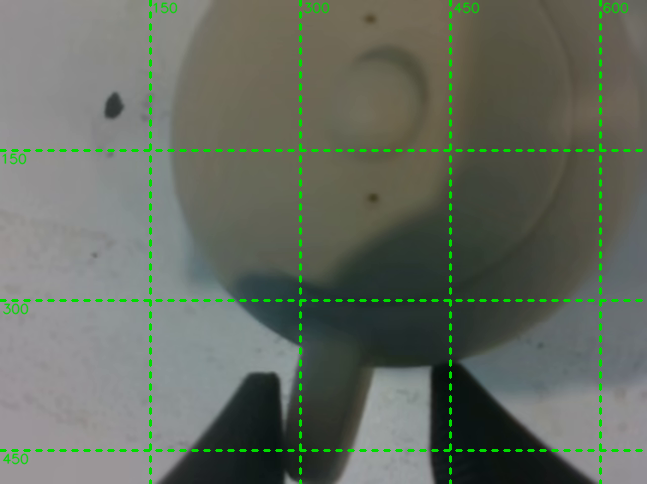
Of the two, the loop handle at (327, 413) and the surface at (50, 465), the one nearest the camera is the loop handle at (327, 413).
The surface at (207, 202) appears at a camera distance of twelve centimetres.
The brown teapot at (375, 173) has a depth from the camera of ten centimetres.
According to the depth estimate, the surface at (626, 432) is seventeen centimetres from the camera.
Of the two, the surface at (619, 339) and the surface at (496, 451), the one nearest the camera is the surface at (496, 451).
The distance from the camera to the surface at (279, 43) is eleven centimetres.
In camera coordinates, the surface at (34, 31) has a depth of eighteen centimetres.
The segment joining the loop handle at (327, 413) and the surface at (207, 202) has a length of four centimetres.
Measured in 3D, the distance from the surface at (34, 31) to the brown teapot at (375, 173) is thirteen centimetres.
